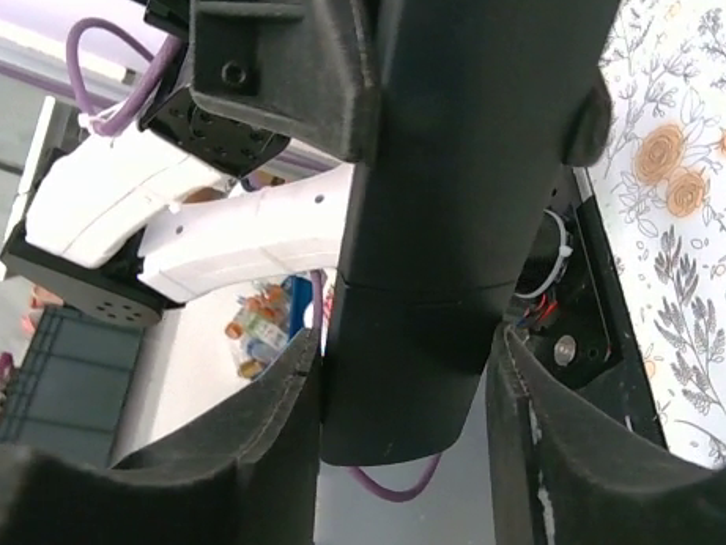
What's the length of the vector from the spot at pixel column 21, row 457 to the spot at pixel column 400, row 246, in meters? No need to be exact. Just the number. 0.08
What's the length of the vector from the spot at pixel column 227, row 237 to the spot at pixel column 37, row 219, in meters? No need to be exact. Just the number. 0.12
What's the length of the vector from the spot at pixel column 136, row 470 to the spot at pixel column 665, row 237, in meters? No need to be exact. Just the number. 0.35
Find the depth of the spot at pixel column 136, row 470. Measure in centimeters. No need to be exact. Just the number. 7
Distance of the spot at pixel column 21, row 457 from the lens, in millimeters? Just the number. 37
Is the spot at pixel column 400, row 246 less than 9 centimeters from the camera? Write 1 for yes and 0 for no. 0
